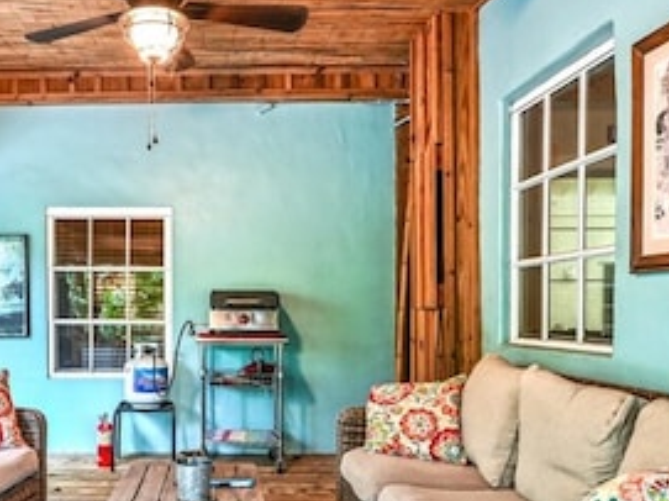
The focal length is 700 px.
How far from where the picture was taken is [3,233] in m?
5.20

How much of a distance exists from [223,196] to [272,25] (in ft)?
8.12

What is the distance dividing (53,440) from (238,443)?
1.51m

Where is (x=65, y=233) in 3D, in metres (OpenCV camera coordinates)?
(-2.15, -0.15, 5.32)

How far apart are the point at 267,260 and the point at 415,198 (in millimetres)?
1359

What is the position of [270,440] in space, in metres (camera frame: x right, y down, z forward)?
(-0.51, 1.48, 5.30)

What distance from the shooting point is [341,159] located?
225 inches

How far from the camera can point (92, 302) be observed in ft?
17.5

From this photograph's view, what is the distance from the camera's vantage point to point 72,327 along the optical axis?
5.29m

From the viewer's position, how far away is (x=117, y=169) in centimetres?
540

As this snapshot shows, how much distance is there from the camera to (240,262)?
18.1 feet

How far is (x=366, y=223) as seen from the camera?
18.7 ft

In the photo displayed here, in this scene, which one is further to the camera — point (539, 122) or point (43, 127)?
point (43, 127)

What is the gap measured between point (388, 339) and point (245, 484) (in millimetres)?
3121

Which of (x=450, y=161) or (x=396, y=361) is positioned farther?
(x=396, y=361)

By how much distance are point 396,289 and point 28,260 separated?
2908mm

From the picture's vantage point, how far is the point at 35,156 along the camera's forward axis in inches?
208

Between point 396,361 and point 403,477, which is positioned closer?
point 403,477

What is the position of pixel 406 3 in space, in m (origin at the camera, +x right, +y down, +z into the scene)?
(0.36, -1.41, 4.45)

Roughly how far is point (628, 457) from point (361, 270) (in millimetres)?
3509

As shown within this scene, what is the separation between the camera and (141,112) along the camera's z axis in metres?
5.46

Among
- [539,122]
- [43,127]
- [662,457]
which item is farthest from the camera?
[43,127]

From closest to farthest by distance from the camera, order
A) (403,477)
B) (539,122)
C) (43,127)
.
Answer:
(403,477), (539,122), (43,127)
